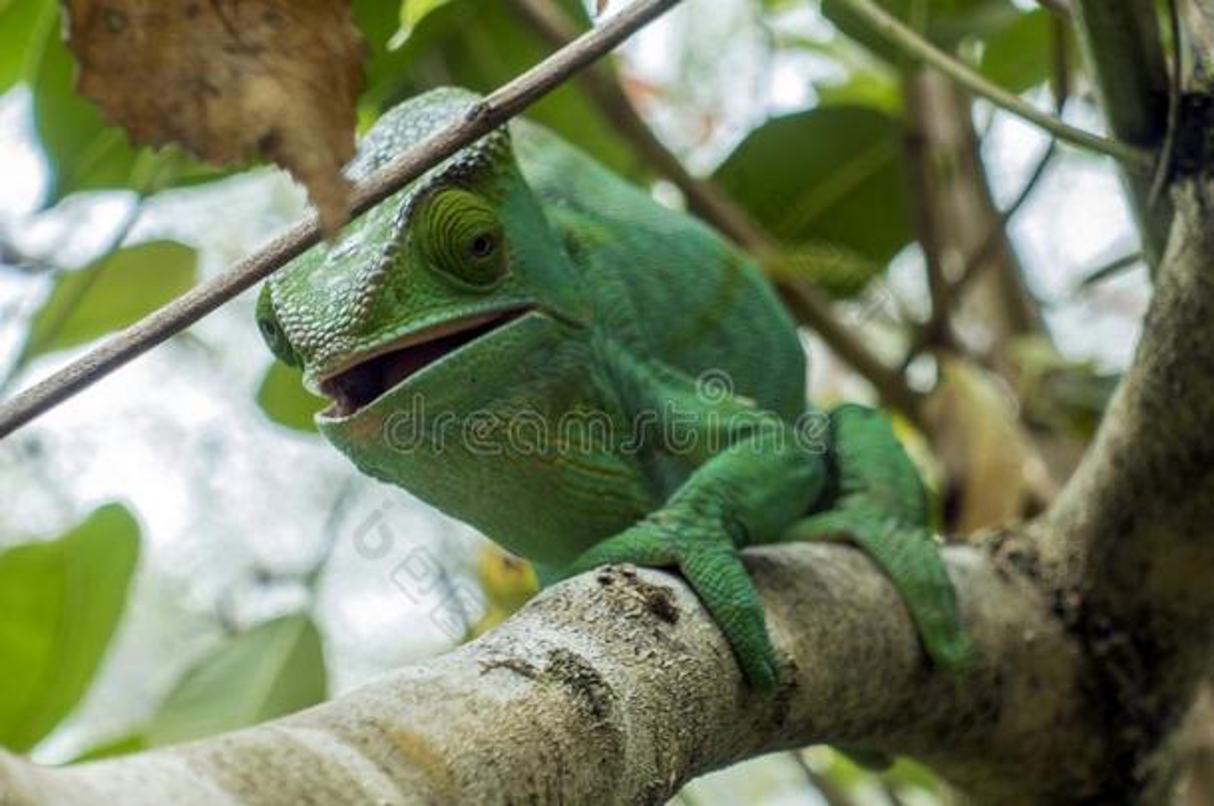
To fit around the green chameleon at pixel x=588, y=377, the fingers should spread 6 cm.
